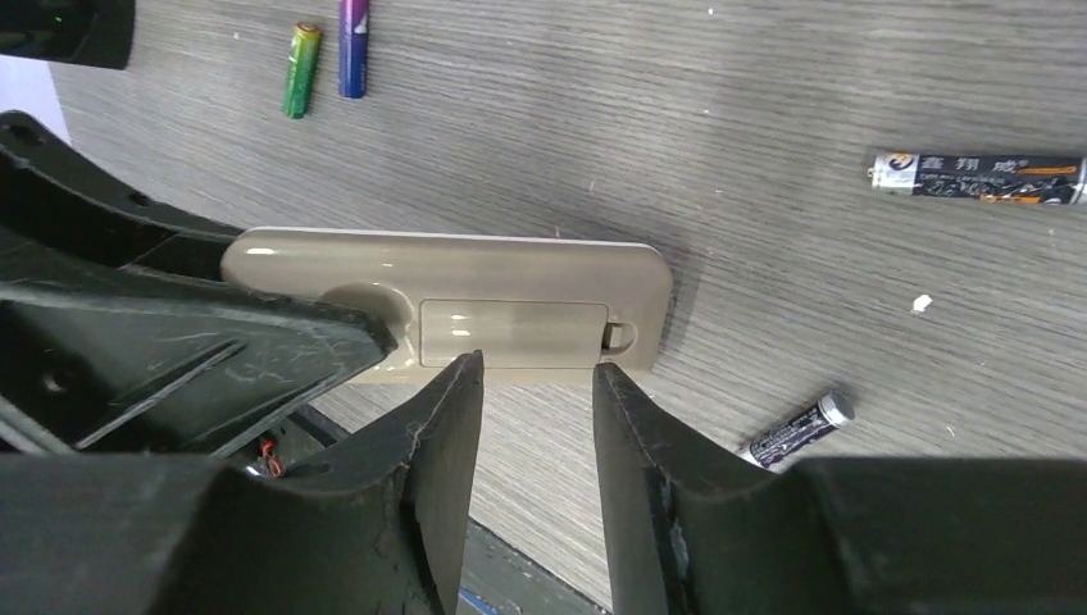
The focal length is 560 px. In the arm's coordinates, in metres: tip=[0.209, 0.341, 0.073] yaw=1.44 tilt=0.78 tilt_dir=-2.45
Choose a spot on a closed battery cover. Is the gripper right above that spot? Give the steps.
Closed battery cover: pixel (513, 327)
Going straight down, the gripper lands at: (587, 338)
Offset right in the picture ≈ -0.017 m
Offset up in the picture ≈ 0.005 m
Picture right, in the arm's axes = (cos(yaw), sin(yaw)) = (cos(1.44), sin(1.44)) = (0.130, 0.991)
Picture up, in the arm's axes = (-sin(yaw), cos(yaw)) = (-0.991, 0.130)
Move = offset right × picture right + offset up × picture up = -0.017 × (0.130, 0.991) + 0.005 × (-0.991, 0.130) = (-0.007, -0.016) m
New position = tip + move = (0.209, 0.341) + (-0.007, -0.016) = (0.202, 0.325) m
Distance to move = √((-0.007)² + (-0.016)²) = 0.017 m
Lined up (within 0.02 m)? 0.017 < 0.02, so yes
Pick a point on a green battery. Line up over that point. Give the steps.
Green battery: pixel (301, 68)
Going straight down, the gripper lands at: (587, 338)
Offset right in the picture ≈ -0.164 m
Offset up in the picture ≈ 0.079 m
Picture right, in the arm's axes = (cos(yaw), sin(yaw)) = (cos(1.44), sin(1.44)) = (0.130, 0.991)
Picture up, in the arm's axes = (-sin(yaw), cos(yaw)) = (-0.991, 0.130)
Move = offset right × picture right + offset up × picture up = -0.164 × (0.130, 0.991) + 0.079 × (-0.991, 0.130) = (-0.100, -0.152) m
New position = tip + move = (0.209, 0.341) + (-0.100, -0.152) = (0.109, 0.189) m
Distance to move = √((-0.100)² + (-0.152)²) = 0.182 m
Lined up before moving (within 0.02 m)? 0.182 ≥ 0.02, so no
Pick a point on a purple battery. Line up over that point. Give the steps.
Purple battery: pixel (355, 45)
Going straight down, the gripper lands at: (587, 338)
Offset right in the picture ≈ -0.125 m
Offset up in the picture ≈ 0.087 m
Picture right, in the arm's axes = (cos(yaw), sin(yaw)) = (cos(1.44), sin(1.44)) = (0.130, 0.991)
Picture up, in the arm's axes = (-sin(yaw), cos(yaw)) = (-0.991, 0.130)
Move = offset right × picture right + offset up × picture up = -0.125 × (0.130, 0.991) + 0.087 × (-0.991, 0.130) = (-0.102, -0.113) m
New position = tip + move = (0.209, 0.341) + (-0.102, -0.113) = (0.107, 0.228) m
Distance to move = √((-0.102)² + (-0.113)²) = 0.152 m
Lined up before moving (within 0.02 m)? 0.152 ≥ 0.02, so no
